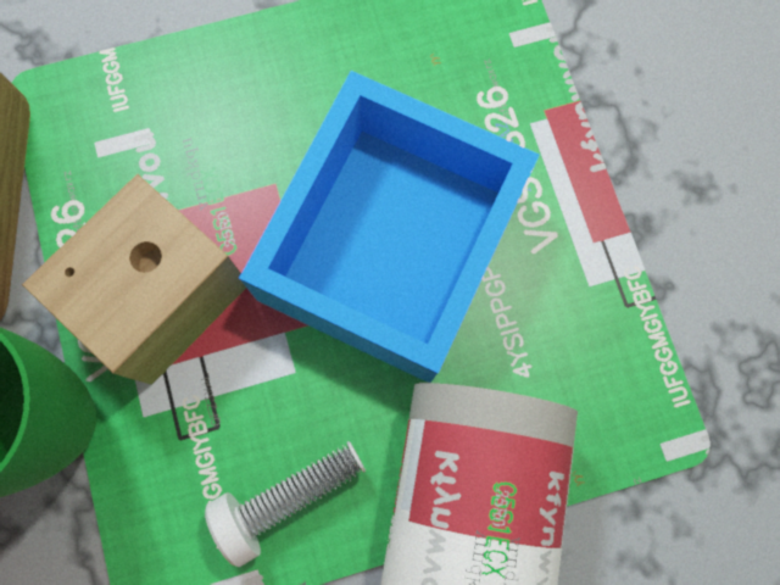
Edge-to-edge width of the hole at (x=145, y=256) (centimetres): 1.4
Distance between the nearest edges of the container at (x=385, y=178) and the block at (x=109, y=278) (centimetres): 0.7
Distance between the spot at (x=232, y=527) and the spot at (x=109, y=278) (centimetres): 11.6
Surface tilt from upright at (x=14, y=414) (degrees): 90
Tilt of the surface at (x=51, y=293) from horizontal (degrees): 0
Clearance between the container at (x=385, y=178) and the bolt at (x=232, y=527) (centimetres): 4.1
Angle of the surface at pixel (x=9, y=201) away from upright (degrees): 0
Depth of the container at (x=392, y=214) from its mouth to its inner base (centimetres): 3.8
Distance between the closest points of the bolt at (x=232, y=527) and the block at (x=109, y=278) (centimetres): 6.3
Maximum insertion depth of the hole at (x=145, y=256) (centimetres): 1.3
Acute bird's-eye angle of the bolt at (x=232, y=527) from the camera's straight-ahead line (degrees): 56
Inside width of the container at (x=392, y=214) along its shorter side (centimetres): 7.6
